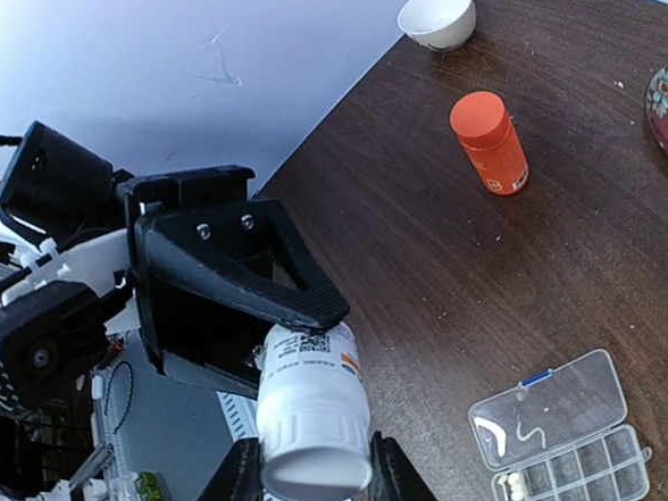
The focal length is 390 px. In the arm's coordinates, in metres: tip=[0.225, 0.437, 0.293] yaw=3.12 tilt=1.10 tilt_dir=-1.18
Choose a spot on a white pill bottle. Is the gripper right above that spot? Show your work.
White pill bottle: at (312, 411)
Spot straight below the gripper: (315, 455)
Offset right in the picture ≈ 0.006 m
Offset up in the picture ≈ 0.011 m
Picture right, in the arm's axes = (cos(yaw), sin(yaw)) = (cos(3.12), sin(3.12)) = (-1.000, 0.022)
Picture up, in the arm's axes = (-sin(yaw), cos(yaw)) = (-0.022, -1.000)
Move = offset right · picture right + offset up · picture up = 0.006 · (-1.000, 0.022) + 0.011 · (-0.022, -1.000) = (-0.006, -0.011) m
Target = tip + move = (0.225, 0.437) + (-0.006, -0.011) = (0.219, 0.426) m
Length of the move = √((-0.006)² + (-0.011)²) = 0.013 m
Lined up (within 0.02 m)? 0.013 < 0.02, so yes
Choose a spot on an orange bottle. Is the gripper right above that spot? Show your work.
Orange bottle: at (482, 126)
Spot straight below the gripper: (315, 455)
Offset right in the picture ≈ 0.056 m
Offset up in the picture ≈ 0.235 m
Picture right, in the arm's axes = (cos(yaw), sin(yaw)) = (cos(3.12), sin(3.12)) = (-1.000, 0.022)
Picture up, in the arm's axes = (-sin(yaw), cos(yaw)) = (-0.022, -1.000)
Move = offset right · picture right + offset up · picture up = 0.056 · (-1.000, 0.022) + 0.235 · (-0.022, -1.000) = (-0.061, -0.234) m
Target = tip + move = (0.225, 0.437) + (-0.061, -0.234) = (0.164, 0.203) m
Length of the move = √((-0.061)² + (-0.234)²) = 0.242 m
Lined up (within 0.02 m)? 0.242 ≥ 0.02, so no
